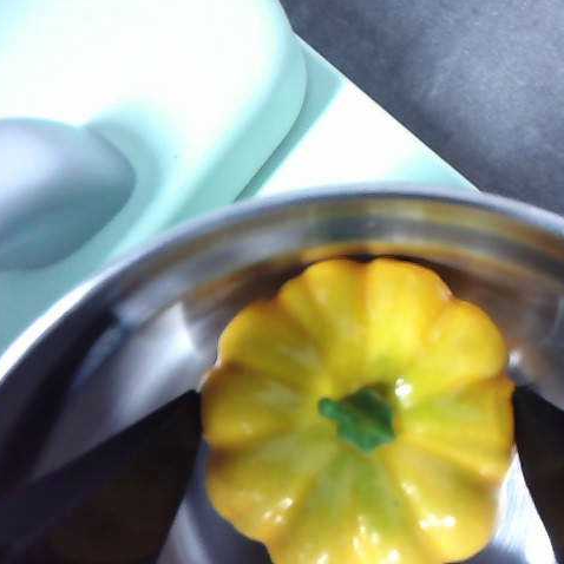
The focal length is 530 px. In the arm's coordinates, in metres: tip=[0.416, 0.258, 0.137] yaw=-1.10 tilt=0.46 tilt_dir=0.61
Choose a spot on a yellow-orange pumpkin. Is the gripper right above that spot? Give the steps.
Yellow-orange pumpkin: pixel (359, 411)
Where the gripper would land: (360, 406)
Error right in the picture ≈ 0.000 m
Error up in the picture ≈ 0.002 m
Picture right, in the arm's axes = (cos(yaw), sin(yaw)) = (cos(-1.10), sin(-1.10)) = (0.454, -0.891)
Picture up, in the arm's axes = (-sin(yaw), cos(yaw)) = (0.891, 0.454)
Move = error right · picture right + error up · picture up = 0.000 · (0.454, -0.891) + 0.002 · (0.891, 0.454) = (0.002, 0.001) m
New position = tip + move = (0.416, 0.258) + (0.002, 0.001) = (0.418, 0.259) m
Distance to move = √(0.002² + 0.001²) = 0.002 m
Lined up (within 0.02 m)? 0.002 < 0.02, so yes
